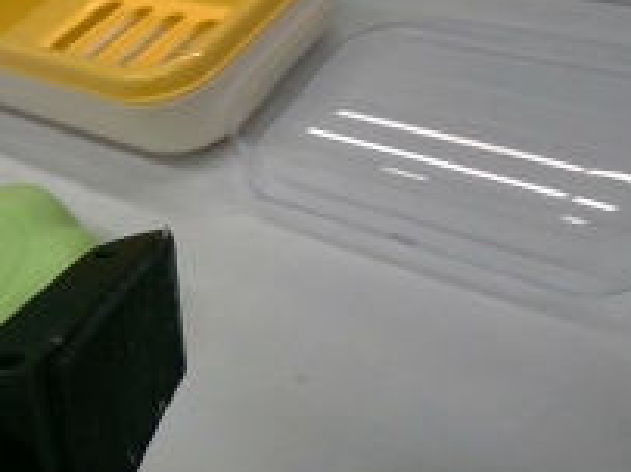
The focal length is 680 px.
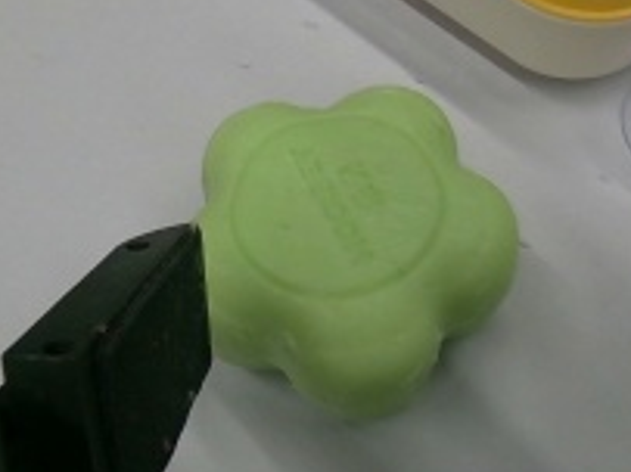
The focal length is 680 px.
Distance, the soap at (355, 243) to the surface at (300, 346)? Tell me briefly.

2.0 cm

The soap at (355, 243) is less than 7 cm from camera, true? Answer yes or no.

No.

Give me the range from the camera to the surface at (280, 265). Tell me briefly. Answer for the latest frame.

About 11.7 cm.

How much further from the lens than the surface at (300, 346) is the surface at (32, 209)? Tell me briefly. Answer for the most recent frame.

Looks like 5.6 cm.

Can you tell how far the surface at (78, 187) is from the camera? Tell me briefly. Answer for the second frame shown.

Around 17.2 cm.

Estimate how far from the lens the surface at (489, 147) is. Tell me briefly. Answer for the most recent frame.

About 16.4 cm.

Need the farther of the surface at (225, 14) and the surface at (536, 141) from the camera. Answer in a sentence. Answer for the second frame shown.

The surface at (225, 14) is further.

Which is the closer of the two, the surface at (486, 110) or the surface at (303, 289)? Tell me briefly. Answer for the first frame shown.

Going with the surface at (303, 289).

